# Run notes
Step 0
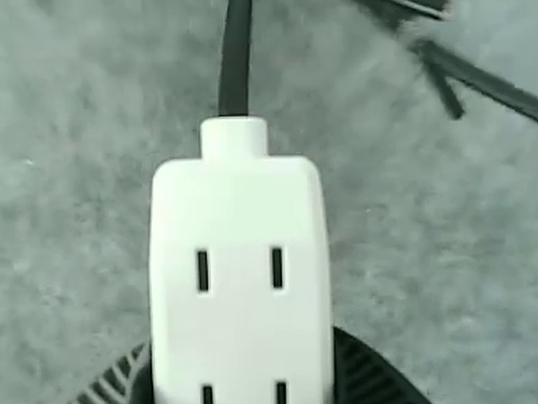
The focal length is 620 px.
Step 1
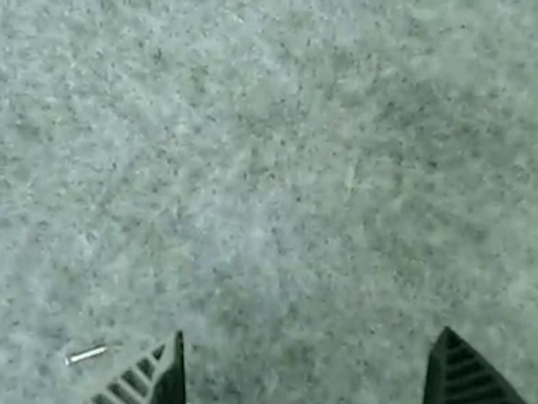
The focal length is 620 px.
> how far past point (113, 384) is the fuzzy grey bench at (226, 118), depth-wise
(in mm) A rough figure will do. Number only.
28
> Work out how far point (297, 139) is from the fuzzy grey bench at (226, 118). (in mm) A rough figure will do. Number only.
16
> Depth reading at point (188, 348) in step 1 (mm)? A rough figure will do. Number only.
126
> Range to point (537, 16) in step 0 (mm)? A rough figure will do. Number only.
164
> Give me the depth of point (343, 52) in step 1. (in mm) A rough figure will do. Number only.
138
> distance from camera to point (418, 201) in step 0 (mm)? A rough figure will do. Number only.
168
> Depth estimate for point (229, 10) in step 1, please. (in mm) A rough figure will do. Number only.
133
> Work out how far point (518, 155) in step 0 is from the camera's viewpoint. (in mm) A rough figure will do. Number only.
169
